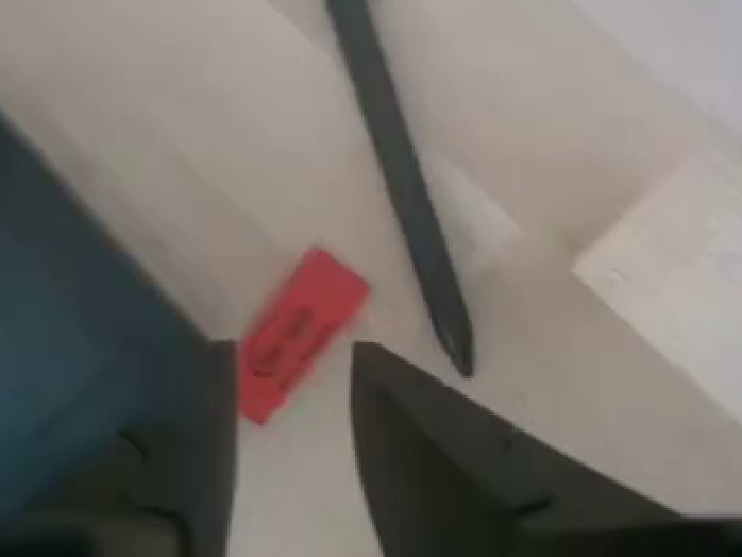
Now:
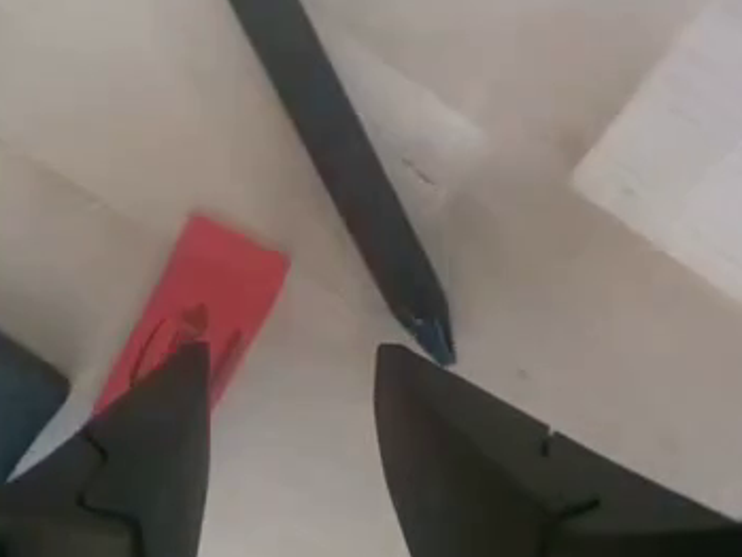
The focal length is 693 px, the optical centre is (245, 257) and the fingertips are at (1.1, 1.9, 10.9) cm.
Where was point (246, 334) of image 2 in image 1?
[334, 331]
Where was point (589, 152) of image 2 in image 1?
[585, 250]
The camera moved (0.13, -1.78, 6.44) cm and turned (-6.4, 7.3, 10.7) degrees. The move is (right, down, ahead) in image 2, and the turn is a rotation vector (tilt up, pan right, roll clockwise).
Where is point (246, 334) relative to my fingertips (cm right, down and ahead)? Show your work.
In image 1: (334, 331)
Lens distortion: small
With the camera's turn undone = (334, 331) rotated by (6.4, -7.3, -10.7) degrees = (250, 244)
Parallax in y = 244 - 334 = -90 px
Pixels from centre = 244 - 257 = -13 px
Depth = (focal length · move down - pixels from centre · move ahead) / parallax = (693 · (-1.78) - (-13) · 6.44) / (-90) = (-1233.54 - (-83.72)) / (-90) = -1149.82 / (-90) = 12.8 cm
Right of the camera = (x - centre x) · depth / focal length = (246 - 245) · 12.8 / 693 = 0.0 cm
Down from the camera = (y - centre y) · depth / focal length = (334 - 257) · 12.8 / 693 = 1.4 cm
From the fingertips = (right, down, depth) - fingertips = (0.0, 1.4, 12.8) - (1.1, 1.9, 10.9) = (-1.1, -0.5, 1.9) cm
Between the fingers? no
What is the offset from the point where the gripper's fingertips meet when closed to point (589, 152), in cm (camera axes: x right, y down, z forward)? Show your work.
In image 1: (585, 250)
Lens distortion: small
With the camera's turn undone = (585, 250) rotated by (6.4, -7.3, -10.7) degrees = (471, 122)
Parallax in x = 471 - 589 = -118 px
Pixels from centre = 471 - 245 = 226 px
Depth = (focal length · move right - pixels from centre · move ahead) / parallax = (693 · 0.13 - 226 · 6.44) / (-118) = (90.09 - 1455.44) / (-118) = -1365.35 / (-118) = 11.6 cm
Right of the camera = (x - centre x) · depth / focal length = (589 - 245) · 11.6 / 693 = 5.8 cm
Down from the camera = (y - centre y) · depth / focal length = (152 - 257) · 11.6 / 693 = -1.8 cm
From the fingertips = (right, down, depth) - fingertips = (5.8, -1.8, 11.6) - (1.1, 1.9, 10.9) = (4.7, -3.7, 0.7) cm
Between the fingers? no
